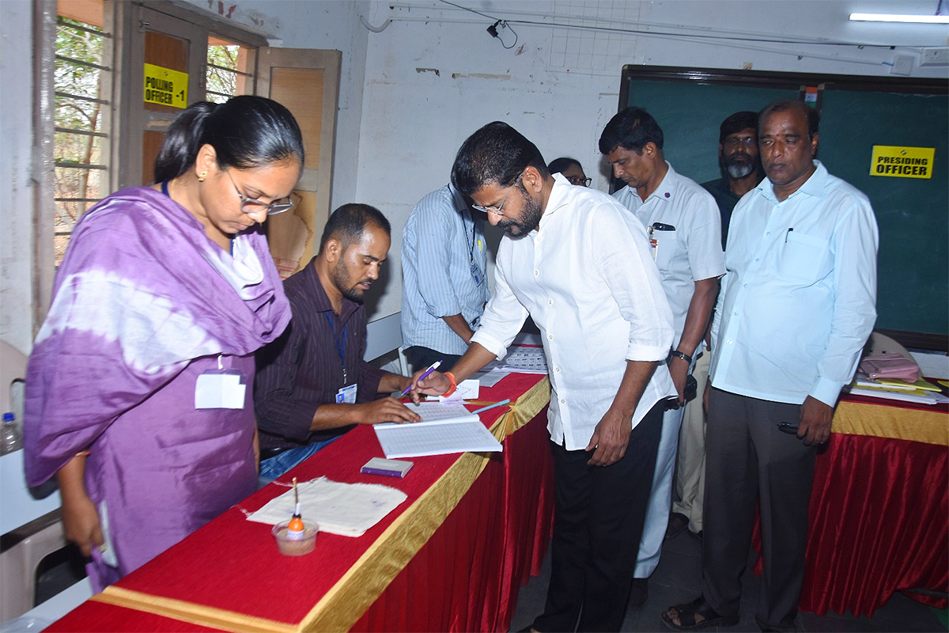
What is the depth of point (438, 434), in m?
1.93
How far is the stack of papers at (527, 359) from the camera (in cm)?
304.3
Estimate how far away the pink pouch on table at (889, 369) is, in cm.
311.7
